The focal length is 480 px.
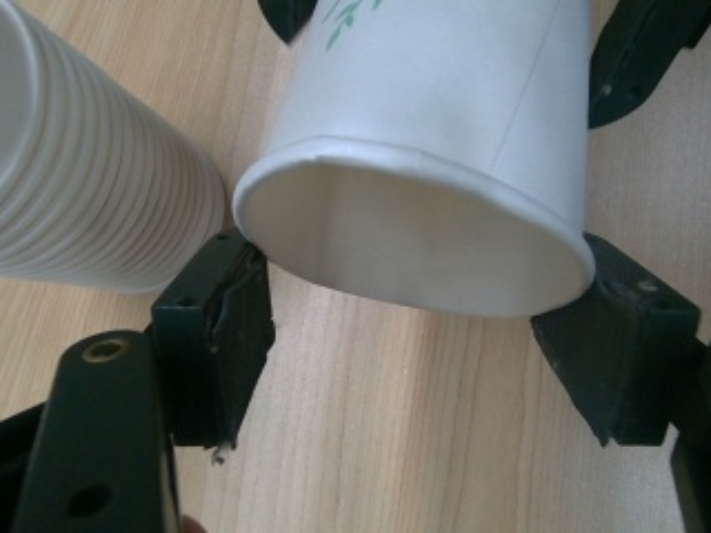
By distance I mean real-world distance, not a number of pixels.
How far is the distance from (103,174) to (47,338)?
0.12m

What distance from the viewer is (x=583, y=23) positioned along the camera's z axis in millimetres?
87

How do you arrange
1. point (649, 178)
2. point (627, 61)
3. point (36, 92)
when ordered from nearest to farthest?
point (627, 61) < point (36, 92) < point (649, 178)

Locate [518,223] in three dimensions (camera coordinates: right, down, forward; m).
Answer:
(0.024, -0.006, 0.069)

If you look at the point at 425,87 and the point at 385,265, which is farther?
the point at 385,265

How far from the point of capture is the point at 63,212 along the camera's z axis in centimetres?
13.0

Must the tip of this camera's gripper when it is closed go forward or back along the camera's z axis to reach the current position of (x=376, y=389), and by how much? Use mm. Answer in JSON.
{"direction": "forward", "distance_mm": 74}

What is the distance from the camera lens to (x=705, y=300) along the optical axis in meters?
0.17

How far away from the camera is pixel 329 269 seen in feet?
0.32

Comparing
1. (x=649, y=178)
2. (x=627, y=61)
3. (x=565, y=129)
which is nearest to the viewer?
(x=565, y=129)

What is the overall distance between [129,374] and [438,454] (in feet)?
0.46

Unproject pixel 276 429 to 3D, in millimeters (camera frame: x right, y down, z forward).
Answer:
(-31, 65, 192)

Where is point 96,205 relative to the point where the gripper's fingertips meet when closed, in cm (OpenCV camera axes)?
(-8.7, -2.5, 2.6)

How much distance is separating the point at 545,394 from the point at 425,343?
0.05 meters

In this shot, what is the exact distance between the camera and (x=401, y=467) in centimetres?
18.1

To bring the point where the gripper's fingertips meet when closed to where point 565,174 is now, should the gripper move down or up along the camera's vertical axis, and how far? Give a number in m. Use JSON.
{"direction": "up", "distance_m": 0.021}

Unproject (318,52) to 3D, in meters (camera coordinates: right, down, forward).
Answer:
(-0.006, -0.033, 0.074)

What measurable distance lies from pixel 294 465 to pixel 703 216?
0.598ft

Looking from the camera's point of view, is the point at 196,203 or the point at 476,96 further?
the point at 196,203

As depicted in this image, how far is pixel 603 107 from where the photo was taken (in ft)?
0.33

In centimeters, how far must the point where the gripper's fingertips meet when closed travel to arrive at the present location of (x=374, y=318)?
8.0

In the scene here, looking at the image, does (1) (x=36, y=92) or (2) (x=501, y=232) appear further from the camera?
(1) (x=36, y=92)

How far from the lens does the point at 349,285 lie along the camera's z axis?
100 mm

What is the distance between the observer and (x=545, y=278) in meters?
0.08

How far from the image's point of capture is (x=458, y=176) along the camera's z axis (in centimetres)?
6.2

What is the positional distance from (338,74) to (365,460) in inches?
6.05

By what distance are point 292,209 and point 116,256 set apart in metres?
0.10
